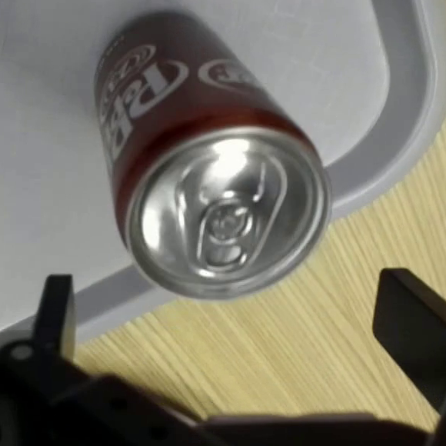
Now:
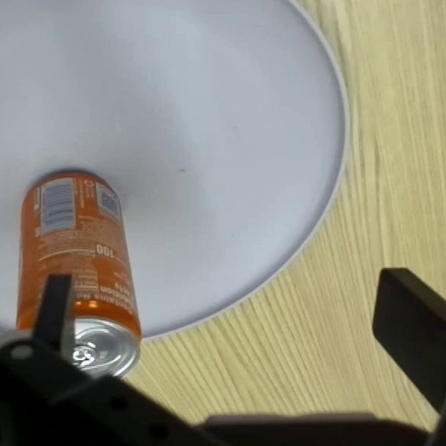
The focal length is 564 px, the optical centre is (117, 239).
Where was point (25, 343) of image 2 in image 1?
on the gripper
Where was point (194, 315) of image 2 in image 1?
out of view
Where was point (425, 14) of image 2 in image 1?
[278, 383]
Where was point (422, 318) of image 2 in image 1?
on the gripper
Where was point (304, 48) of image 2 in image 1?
hidden
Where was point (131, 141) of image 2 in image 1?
out of view
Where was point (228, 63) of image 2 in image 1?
hidden
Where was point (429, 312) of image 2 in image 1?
on the gripper
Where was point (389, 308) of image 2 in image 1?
on the gripper
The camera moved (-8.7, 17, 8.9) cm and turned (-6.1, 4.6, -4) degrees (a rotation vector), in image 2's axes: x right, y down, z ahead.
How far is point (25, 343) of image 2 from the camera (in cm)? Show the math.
Match in image 1: it moves with the camera, so can't triangulate
Depth ~ 11.9 cm
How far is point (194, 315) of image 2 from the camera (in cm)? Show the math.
Match in image 1: out of view, so can't triangulate
Depth ~ 39.4 cm
